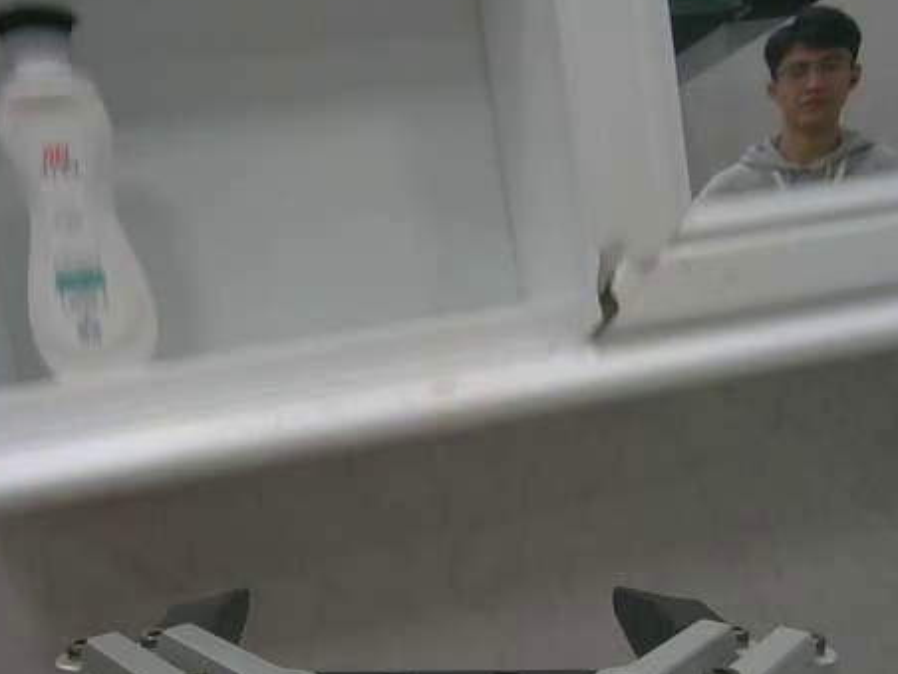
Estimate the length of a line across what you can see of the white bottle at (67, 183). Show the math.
True size ≈ 15.4 cm
Opposite edges: (33, 3), (102, 365)
Apparent size = √((102 - 33)² + (365 - 3)²) = 369 px
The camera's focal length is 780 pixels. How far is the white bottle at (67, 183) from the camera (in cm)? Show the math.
Distance = focal length · true size / apparent size = 780 · 15.4 / 369 = 32.6 cm
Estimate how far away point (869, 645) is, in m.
0.51
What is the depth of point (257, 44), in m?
0.41
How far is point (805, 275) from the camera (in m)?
0.35
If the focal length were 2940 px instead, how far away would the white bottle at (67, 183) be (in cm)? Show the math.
Distance = focal length · true size / apparent size = 2940 · 15.4 / 369 = 122.7 cm
